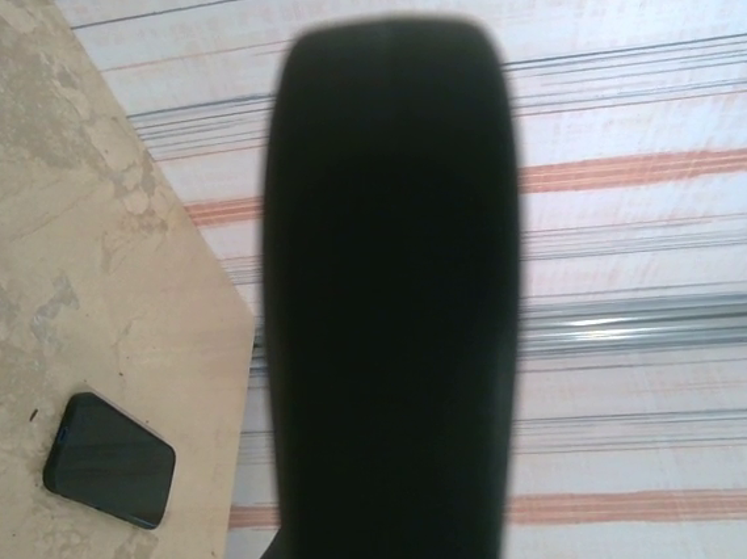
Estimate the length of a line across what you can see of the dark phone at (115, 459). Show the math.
Physical size ≈ 7.2 cm
Edge pixels: (96, 508), (131, 420)
Size in the image = √((131 - 96)² + (508 - 420)²) = 95 px
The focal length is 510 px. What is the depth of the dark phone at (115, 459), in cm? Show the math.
Depth = focal length × physical size / size in the image = 510 × 7.2 / 95 = 38.7 cm
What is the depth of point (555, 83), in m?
0.46
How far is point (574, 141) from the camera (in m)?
0.51
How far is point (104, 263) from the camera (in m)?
0.43
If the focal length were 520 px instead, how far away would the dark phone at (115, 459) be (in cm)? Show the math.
Depth = focal length × physical size / size in the image = 520 × 7.2 / 95 = 39.4 cm
